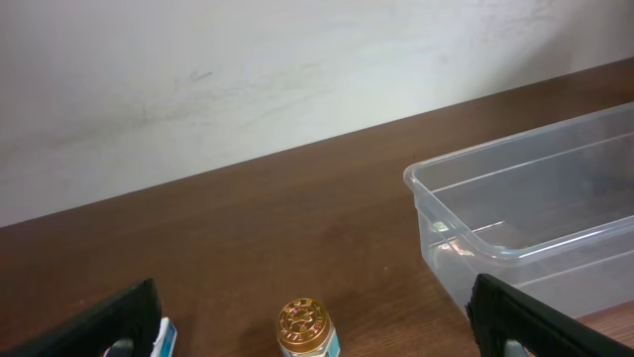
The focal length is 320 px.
closer to the fingers: the small gold-capped jar or the container @ (525, 197)
Answer: small gold-capped jar
